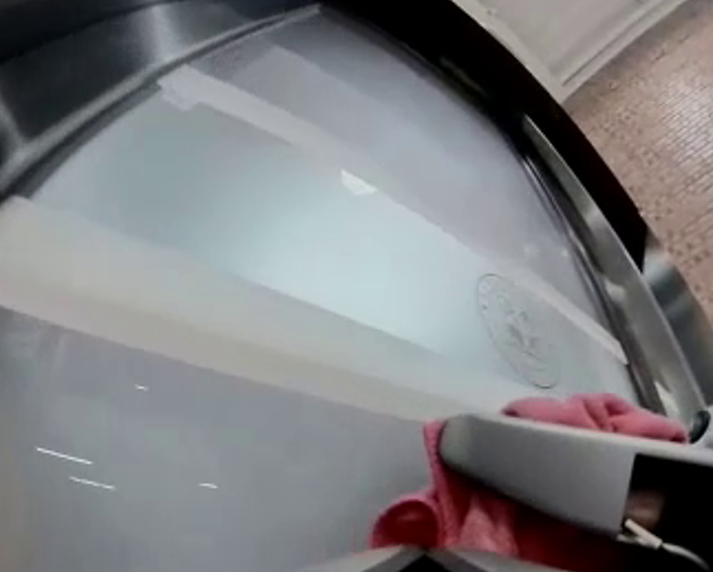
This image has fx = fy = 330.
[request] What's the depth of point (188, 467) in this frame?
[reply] 11.9 centimetres
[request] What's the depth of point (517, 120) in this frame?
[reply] 106.2 centimetres
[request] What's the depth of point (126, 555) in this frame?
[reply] 8.6 centimetres
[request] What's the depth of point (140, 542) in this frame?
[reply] 9.2 centimetres
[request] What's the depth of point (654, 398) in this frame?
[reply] 38.1 centimetres
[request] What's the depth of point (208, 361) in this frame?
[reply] 15.2 centimetres
